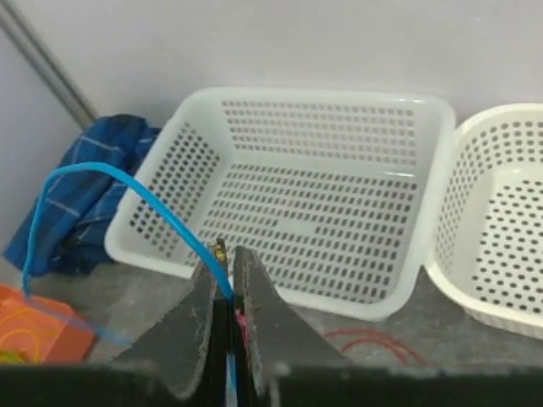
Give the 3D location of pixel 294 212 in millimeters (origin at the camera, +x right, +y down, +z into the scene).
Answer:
(27, 11, 710)

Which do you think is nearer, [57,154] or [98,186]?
[98,186]

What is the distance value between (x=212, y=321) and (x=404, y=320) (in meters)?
0.530

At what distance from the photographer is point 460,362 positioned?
554 millimetres

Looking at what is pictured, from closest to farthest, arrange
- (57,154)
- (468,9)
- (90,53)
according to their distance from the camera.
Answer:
(468,9), (90,53), (57,154)

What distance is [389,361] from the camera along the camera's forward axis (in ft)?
1.887

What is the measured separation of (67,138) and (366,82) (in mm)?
510

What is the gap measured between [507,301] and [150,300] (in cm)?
40.5

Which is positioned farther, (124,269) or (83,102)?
(83,102)

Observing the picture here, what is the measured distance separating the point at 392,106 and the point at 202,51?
0.247 metres

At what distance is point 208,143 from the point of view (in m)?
0.767

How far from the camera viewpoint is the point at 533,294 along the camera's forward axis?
1.853ft

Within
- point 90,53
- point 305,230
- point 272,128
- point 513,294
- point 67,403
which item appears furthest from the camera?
point 90,53

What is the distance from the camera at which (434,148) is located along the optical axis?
0.632 metres

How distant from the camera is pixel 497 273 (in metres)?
0.590

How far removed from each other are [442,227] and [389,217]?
0.345 ft

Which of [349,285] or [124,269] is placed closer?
[349,285]

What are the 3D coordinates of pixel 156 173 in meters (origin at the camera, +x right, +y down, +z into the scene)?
(-0.143, -0.037, 0.695)

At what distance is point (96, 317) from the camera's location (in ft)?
2.346

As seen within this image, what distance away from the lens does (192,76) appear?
753mm

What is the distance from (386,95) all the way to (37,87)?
52.8 centimetres

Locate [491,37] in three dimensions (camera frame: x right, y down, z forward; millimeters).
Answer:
(210, -159, 546)

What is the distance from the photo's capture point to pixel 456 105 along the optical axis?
63.4 cm
